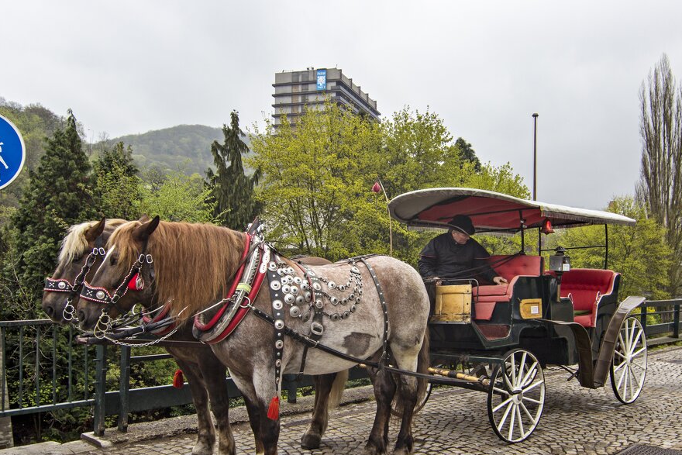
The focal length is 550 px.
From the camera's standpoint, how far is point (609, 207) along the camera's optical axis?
1162 inches

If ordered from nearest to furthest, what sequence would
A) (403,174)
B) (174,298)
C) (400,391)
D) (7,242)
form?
(174,298)
(400,391)
(7,242)
(403,174)

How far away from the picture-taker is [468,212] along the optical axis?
636 centimetres

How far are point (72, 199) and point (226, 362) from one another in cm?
1265

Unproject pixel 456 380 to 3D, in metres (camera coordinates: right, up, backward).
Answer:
(1.02, -1.35, -4.70)

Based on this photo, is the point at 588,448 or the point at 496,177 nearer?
the point at 588,448

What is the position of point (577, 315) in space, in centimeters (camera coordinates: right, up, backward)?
(307, -113, -686)

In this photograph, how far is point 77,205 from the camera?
14.8 m

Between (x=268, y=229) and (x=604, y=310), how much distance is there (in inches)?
613

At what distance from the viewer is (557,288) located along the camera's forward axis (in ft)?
19.4

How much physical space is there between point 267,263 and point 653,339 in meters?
12.4

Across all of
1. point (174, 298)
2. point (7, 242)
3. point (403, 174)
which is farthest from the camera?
point (403, 174)

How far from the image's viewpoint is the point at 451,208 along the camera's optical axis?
242 inches

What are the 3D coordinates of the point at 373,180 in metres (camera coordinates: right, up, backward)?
(1.28, 1.80, -21.44)

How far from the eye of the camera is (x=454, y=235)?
601cm

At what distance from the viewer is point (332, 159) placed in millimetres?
20632

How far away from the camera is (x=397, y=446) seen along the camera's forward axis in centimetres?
431

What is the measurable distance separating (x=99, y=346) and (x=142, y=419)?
22.9 ft

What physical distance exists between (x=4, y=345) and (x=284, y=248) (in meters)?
16.5

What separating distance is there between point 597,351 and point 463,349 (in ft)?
7.49

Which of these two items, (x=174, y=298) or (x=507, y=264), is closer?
(x=174, y=298)

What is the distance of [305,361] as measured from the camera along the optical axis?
391 cm

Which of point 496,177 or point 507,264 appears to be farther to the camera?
point 496,177
